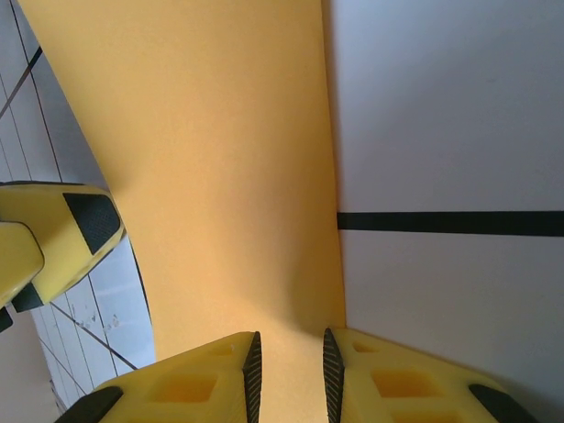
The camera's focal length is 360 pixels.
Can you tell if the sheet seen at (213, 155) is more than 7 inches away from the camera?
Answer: No.
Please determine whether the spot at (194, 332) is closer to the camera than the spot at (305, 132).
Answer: No.
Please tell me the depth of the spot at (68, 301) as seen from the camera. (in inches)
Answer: 13.2 inches.
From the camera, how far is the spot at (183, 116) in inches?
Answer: 3.7 inches.
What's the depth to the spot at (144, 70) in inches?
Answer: 3.8 inches.
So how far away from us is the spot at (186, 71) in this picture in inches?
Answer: 3.5 inches.
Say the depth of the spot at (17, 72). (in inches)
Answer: 10.2 inches.
